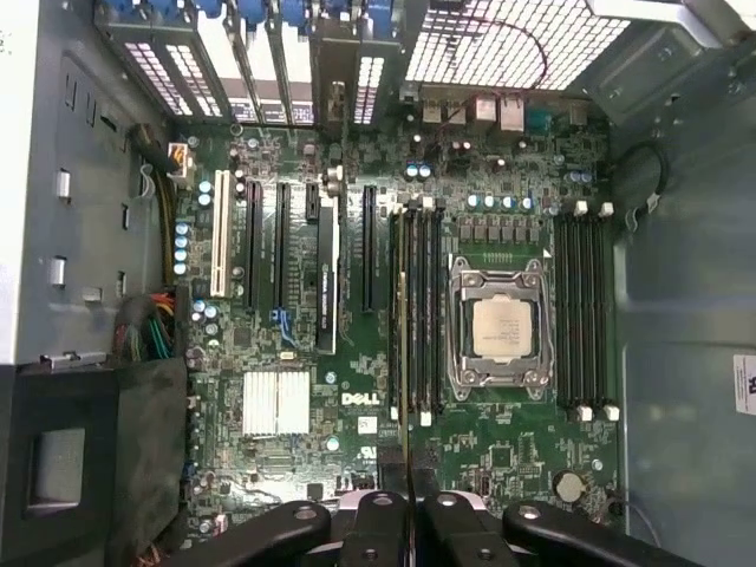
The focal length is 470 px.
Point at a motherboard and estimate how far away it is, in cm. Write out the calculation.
Pixel: (440, 337)
Edge pixels: (189, 336), (611, 321)
Span in the image = √((611 − 189)² + (336 − 321)²) = 422 px
Physical span ≈ 30.5 cm
Depth = focal length × physical span ÷ span in the image = 470 × 30.5 ÷ 422 = 34.0 cm
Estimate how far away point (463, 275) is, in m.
0.337
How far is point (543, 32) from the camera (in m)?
0.255
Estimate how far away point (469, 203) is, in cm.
33.9
